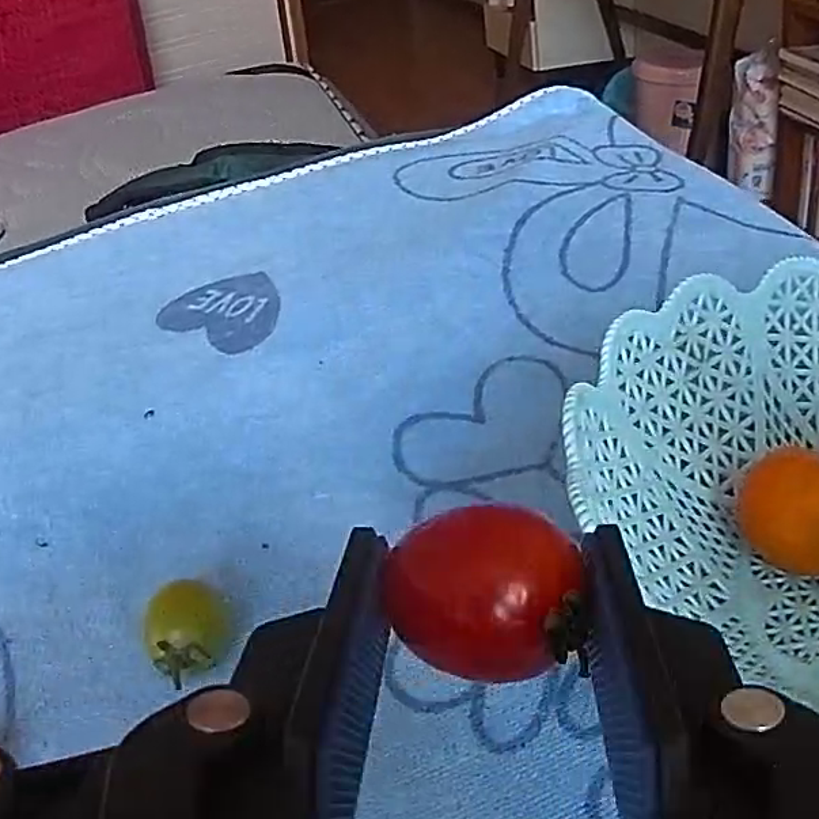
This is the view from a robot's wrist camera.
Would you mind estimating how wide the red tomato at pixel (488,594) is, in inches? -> ~1.0 inches
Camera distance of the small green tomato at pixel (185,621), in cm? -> ~22.1 centimeters
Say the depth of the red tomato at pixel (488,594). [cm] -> ~10.7 centimeters
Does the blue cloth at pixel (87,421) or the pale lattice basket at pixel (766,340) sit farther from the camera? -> the blue cloth
